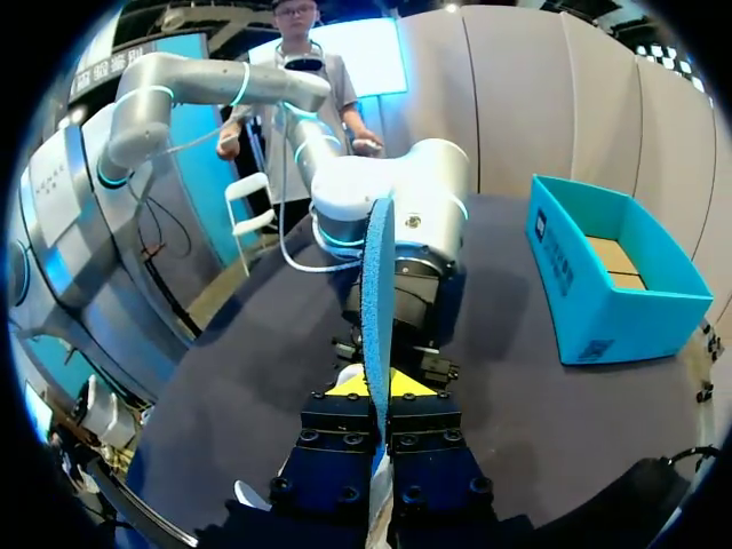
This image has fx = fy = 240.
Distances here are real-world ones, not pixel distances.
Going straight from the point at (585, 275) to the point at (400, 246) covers 9 inches.
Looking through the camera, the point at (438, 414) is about 3 inches away.
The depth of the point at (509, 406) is 9 inches.
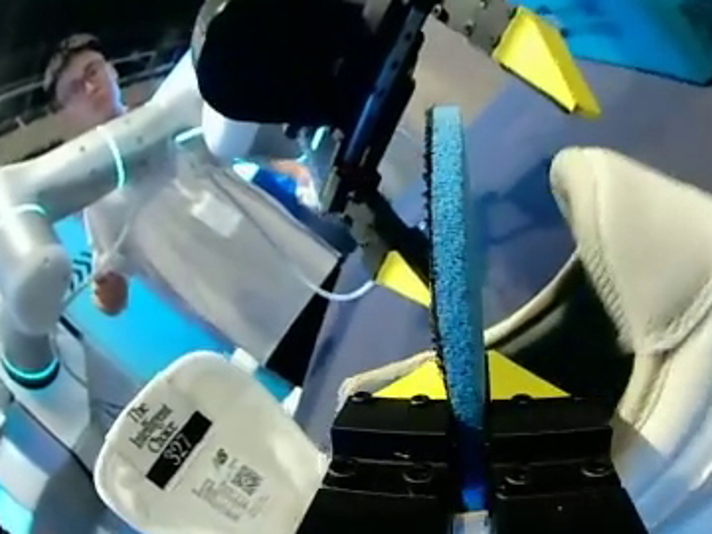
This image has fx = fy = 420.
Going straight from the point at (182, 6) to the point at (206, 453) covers 291 inches.
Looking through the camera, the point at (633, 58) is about 11 inches away.
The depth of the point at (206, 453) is 6 inches.
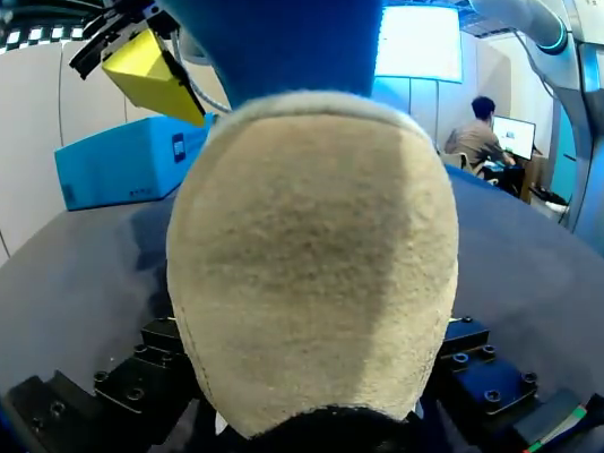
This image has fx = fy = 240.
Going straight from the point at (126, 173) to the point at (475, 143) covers 84 inches.
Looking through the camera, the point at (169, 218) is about 12 inches away.
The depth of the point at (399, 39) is 52 inches.
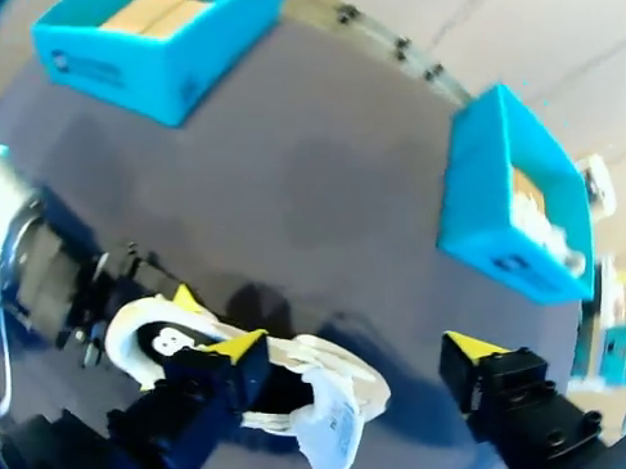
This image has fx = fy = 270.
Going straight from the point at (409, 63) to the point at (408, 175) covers 73 inches.
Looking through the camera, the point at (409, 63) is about 66 inches away.
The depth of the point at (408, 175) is 16 inches.
